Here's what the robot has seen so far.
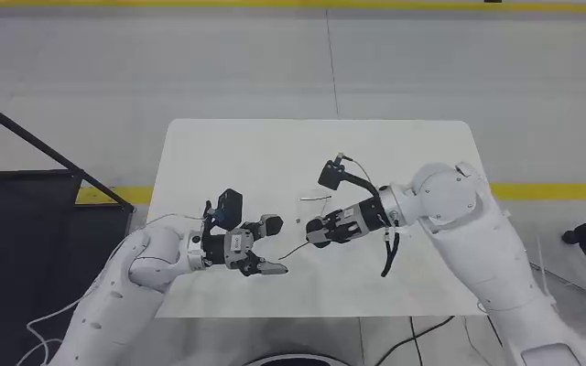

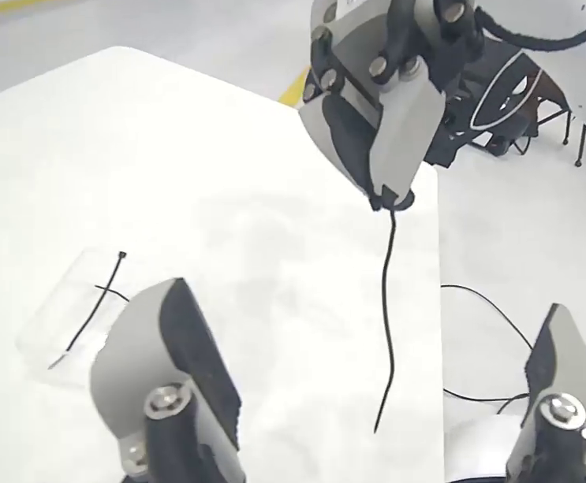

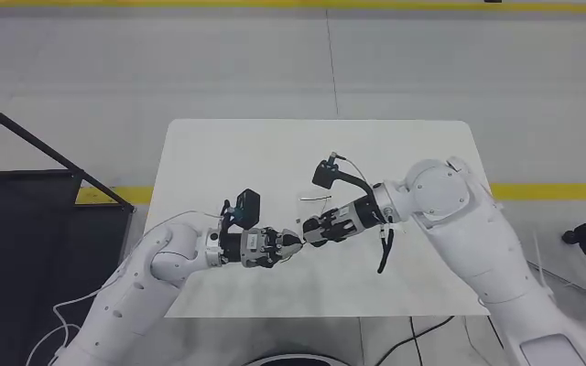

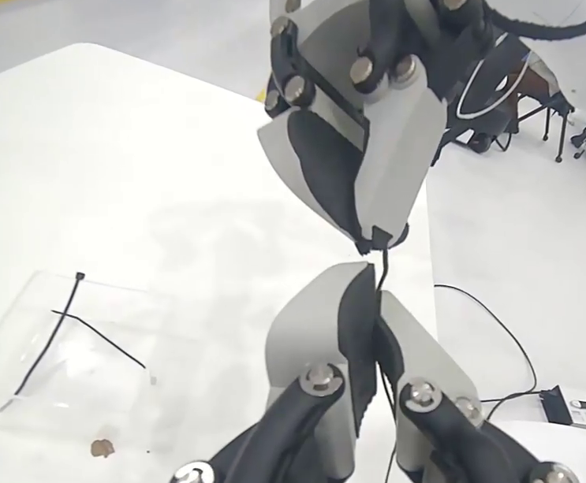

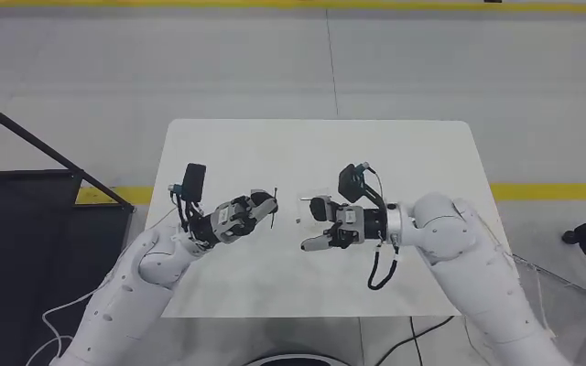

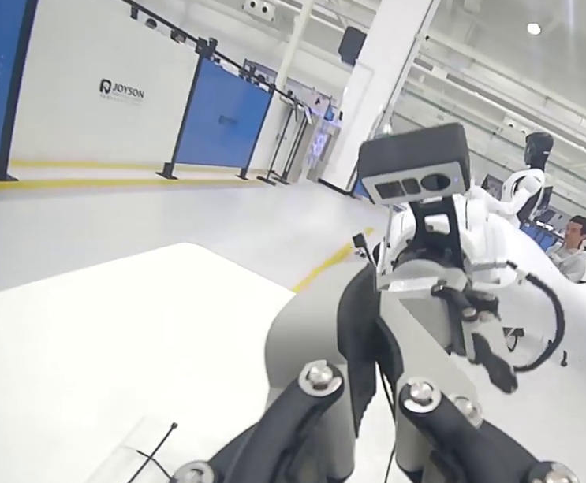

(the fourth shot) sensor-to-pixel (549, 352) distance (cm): 127
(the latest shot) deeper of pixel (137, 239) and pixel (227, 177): pixel (227, 177)
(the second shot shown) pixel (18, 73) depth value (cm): 186
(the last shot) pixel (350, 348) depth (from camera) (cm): 10
